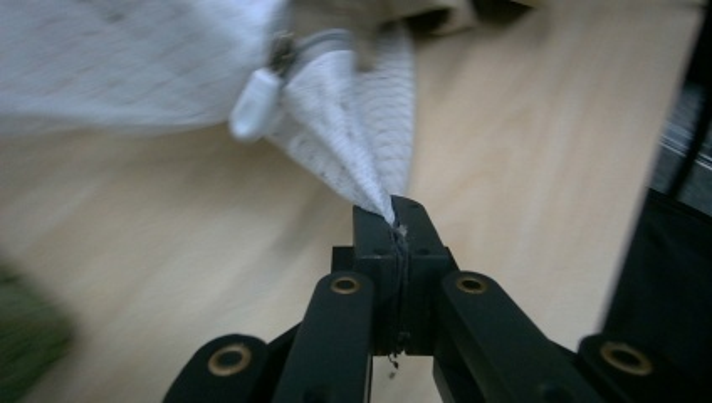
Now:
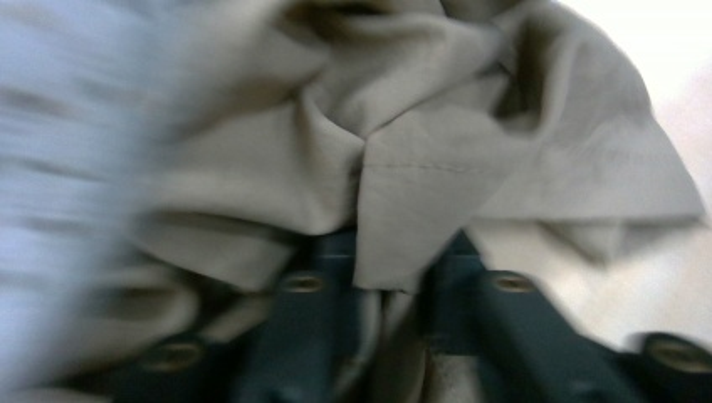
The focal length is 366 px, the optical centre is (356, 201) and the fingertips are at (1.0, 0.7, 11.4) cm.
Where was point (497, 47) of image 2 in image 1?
out of view
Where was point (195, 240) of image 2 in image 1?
[309, 15]
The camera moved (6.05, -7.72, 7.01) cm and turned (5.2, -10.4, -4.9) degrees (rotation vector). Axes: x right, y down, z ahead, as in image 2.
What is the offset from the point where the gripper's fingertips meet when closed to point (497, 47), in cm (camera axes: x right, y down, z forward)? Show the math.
Match in image 1: out of view, so can't triangulate
Depth by eye ≈ 12.3 cm
Right of the camera = (x - centre x) * depth / focal length = (497 - 356) * 12.3 / 366 = 4.7 cm
Down from the camera = (y - centre y) * depth / focal length = (47 - 201) * 12.3 / 366 = -5.2 cm
Offset = (right, down, depth) - fingertips = (4.7, -5.2, 12.3) - (1.0, 0.7, 11.4) = (3.7, -5.9, 0.9) cm
Between the fingers? no
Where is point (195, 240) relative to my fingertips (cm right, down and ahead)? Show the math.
Match in image 1: (309, 15)
Lens distortion: small
With the camera's turn undone = (309, 15) rotated by (-5.2, 10.4, 4.9) degrees = (390, 55)
Parallax in x = 390 - 195 = 195 px
Pixels from centre = 390 - 356 = 34 px
Depth = (focal length * move right - pixels from centre * move ahead) / parallax = (366 * 6.05 - 34 * 7.01) / 195 = (2214.3 - 238.34) / 195 = 1975.96 / 195 = 10.1 cm
Right of the camera = (x - centre x) * depth / focal length = (195 - 356) * 10.1 / 366 = -4.4 cm
Down from the camera = (y - centre y) * depth / focal length = (240 - 201) * 10.1 / 366 = 1.1 cm
Offset = (right, down, depth) - fingertips = (-4.4, 1.1, 10.1) - (1.0, 0.7, 11.4) = (-5.4, 0.4, -1.3) cm
Between the fingers? no
